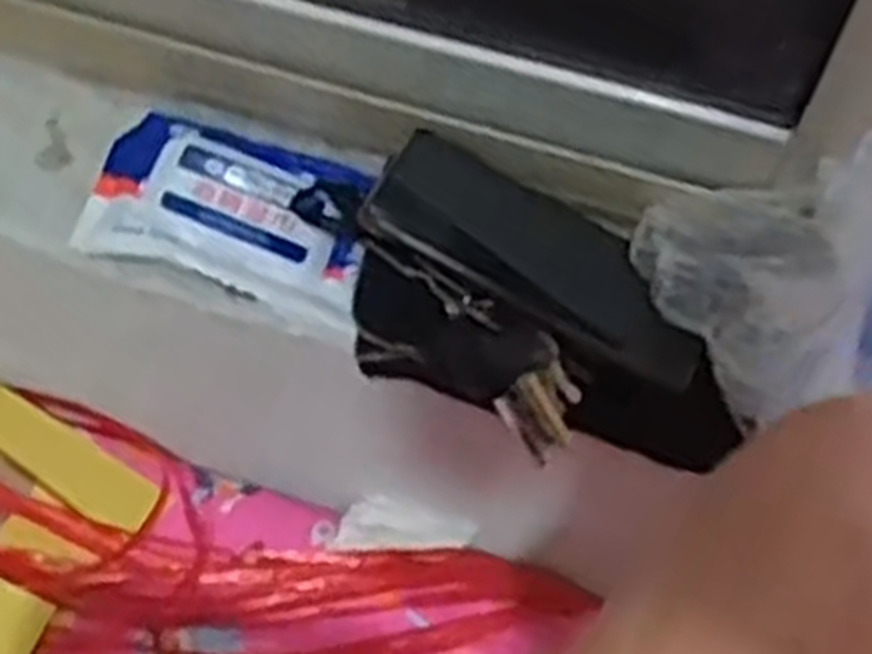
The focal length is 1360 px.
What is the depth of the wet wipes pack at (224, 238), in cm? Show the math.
Endpoints: (100, 169), (361, 258)
True size ≈ 14.0 cm
Size in pixels = sqrt((361 - 100)^2 + (258 - 169)^2) = 276 px
Distance from the camera = focal length * true size / size in pixels = 1360 * 14.0 / 276 = 69.0 cm
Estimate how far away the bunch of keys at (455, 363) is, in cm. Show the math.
Endpoints: (354, 288), (578, 403)
True size ≈ 11.8 cm
Size in pixels = sqrt((578 - 354)^2 + (403 - 288)^2) = 252 px
Distance from the camera = focal length * true size / size in pixels = 1360 * 11.8 / 252 = 63.7 cm
